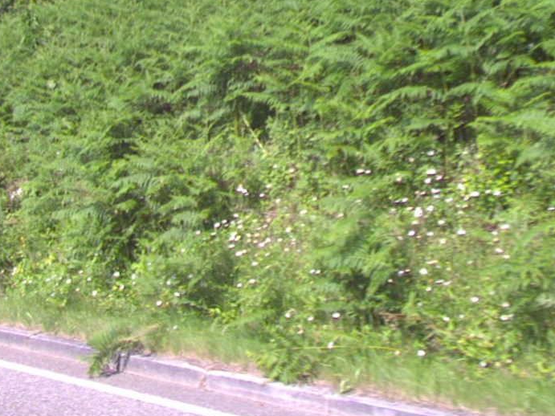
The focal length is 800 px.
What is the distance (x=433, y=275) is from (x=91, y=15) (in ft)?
25.2

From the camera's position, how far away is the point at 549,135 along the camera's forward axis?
6021 millimetres

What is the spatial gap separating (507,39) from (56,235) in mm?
4971

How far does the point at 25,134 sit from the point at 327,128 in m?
4.02

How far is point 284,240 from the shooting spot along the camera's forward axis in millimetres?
6895

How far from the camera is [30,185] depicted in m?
9.72

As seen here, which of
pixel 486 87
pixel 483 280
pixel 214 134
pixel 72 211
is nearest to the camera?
pixel 483 280

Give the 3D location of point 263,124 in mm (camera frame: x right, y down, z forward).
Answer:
(-168, -875, 8651)

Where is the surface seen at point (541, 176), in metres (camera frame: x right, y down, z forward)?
(1.96, -0.24, 6.47)

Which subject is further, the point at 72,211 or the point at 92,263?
the point at 72,211

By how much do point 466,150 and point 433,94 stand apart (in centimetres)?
53

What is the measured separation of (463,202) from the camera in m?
6.38

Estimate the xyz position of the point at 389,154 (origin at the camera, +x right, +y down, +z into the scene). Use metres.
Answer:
(0.78, -0.38, 5.94)

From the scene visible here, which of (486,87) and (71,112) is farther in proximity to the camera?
(71,112)

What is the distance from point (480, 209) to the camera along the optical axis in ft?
21.1

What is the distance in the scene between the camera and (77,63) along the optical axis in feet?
34.4

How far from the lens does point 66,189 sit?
8.10 meters

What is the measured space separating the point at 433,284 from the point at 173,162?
360cm

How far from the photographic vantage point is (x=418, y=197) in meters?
6.73

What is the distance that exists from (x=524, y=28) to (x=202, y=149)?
3.08 m

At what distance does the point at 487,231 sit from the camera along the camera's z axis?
622cm

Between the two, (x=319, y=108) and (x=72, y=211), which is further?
(x=72, y=211)

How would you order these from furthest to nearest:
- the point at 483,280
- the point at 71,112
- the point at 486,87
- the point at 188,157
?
the point at 71,112 → the point at 188,157 → the point at 486,87 → the point at 483,280
